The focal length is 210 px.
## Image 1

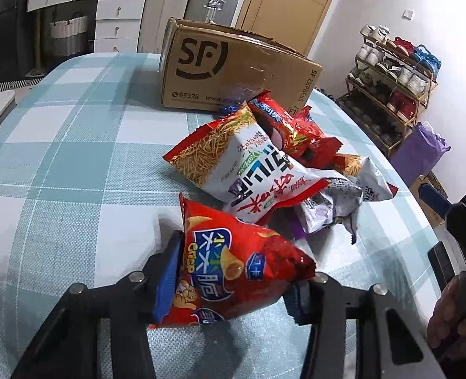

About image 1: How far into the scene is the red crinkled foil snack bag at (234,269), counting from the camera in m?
Its depth is about 0.09 m.
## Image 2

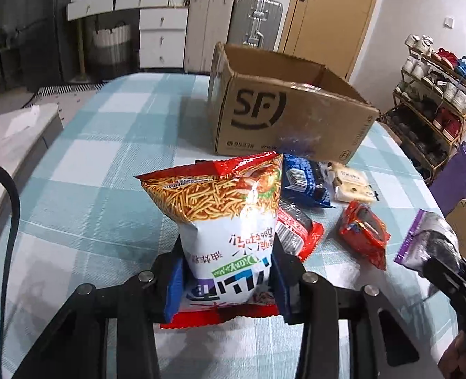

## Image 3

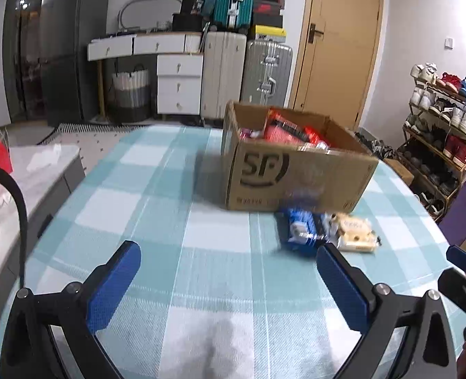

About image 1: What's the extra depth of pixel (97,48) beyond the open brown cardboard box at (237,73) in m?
Close to 1.03 m.
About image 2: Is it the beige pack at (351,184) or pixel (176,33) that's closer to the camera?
The nearer one is the beige pack at (351,184).
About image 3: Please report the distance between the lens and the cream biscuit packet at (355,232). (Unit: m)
I'd estimate 0.28 m.
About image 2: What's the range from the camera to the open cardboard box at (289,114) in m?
It's roughly 0.24 m from the lens.
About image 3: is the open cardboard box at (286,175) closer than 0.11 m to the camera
no
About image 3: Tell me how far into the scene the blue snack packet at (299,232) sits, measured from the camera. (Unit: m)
About 0.27 m.
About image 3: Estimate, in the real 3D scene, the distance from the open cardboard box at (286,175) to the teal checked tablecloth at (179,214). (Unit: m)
~0.16 m
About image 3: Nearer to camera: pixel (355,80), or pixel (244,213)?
Looks like pixel (244,213).
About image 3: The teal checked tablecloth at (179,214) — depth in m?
The camera is 0.31 m from the teal checked tablecloth at (179,214).
